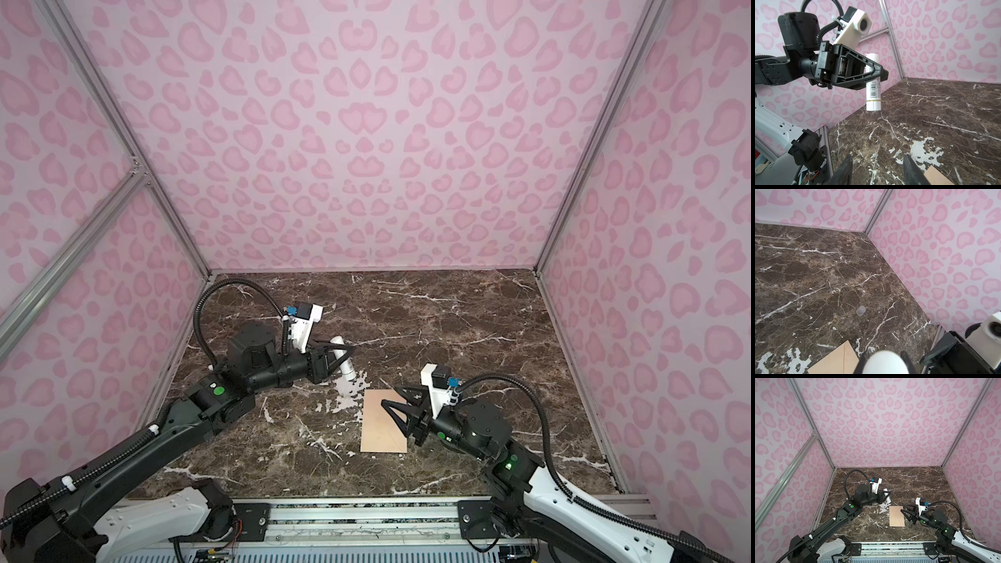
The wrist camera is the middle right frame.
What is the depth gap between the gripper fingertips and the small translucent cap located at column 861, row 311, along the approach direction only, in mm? About 282 millimetres.
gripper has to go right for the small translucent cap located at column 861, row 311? No.
